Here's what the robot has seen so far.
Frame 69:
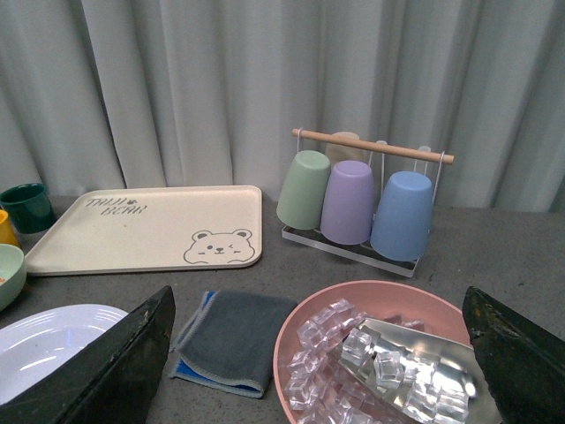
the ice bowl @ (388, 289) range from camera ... 14.9 in
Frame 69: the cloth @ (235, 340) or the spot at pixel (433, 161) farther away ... the spot at pixel (433, 161)
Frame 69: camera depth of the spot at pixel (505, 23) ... 22.9 in
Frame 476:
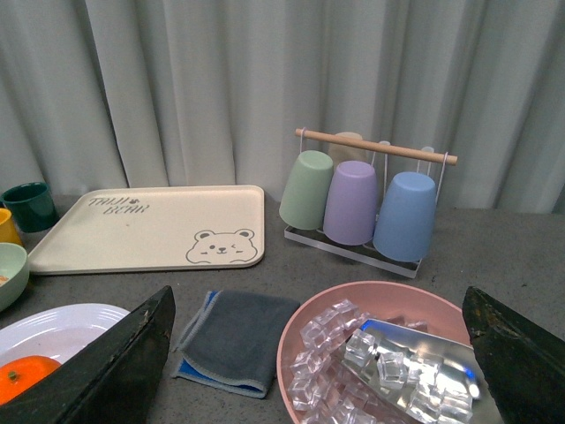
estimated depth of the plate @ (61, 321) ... 16.7 in
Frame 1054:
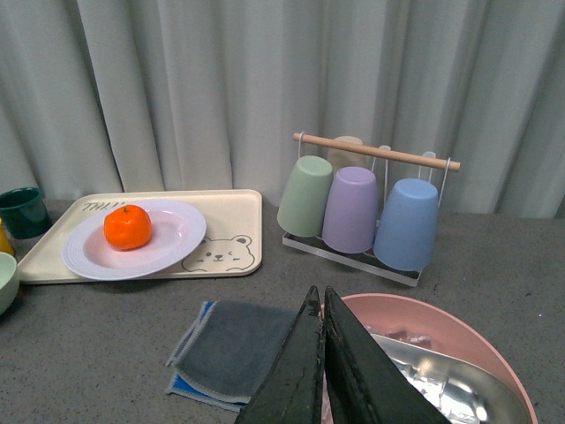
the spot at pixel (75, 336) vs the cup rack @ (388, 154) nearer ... the spot at pixel (75, 336)
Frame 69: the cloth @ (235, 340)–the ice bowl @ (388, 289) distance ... 7.4 in
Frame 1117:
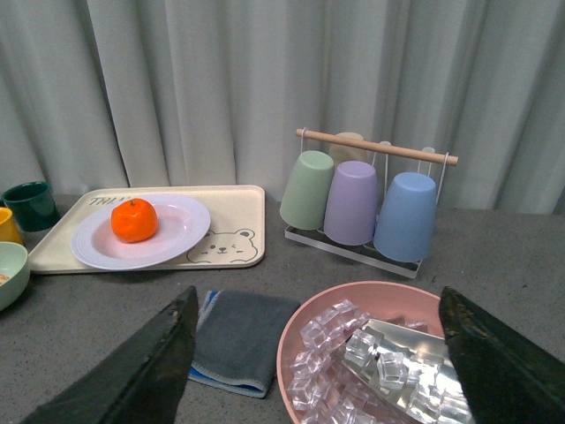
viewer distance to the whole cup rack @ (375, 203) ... 19.7 in
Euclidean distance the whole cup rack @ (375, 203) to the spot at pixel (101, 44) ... 20.4 in
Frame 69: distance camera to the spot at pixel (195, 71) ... 24.2 in
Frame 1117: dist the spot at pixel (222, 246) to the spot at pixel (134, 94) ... 12.6 in
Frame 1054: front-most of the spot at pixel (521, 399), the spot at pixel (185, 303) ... the spot at pixel (521, 399)
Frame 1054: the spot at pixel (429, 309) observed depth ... 13.7 in
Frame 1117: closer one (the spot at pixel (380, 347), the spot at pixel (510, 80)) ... the spot at pixel (380, 347)
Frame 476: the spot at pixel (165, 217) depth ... 26.8 in
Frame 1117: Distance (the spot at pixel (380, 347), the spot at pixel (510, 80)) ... 21.9 in
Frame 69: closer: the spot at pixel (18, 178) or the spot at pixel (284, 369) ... the spot at pixel (284, 369)
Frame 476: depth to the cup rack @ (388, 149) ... 20.9 in
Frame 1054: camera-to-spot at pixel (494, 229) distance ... 26.2 in
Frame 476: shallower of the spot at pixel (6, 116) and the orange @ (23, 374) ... the orange @ (23, 374)
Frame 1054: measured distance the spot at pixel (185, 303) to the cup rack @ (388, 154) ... 14.4 in
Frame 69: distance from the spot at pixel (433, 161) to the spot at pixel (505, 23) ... 12.0 in
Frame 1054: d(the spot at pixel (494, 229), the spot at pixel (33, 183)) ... 37.4 in
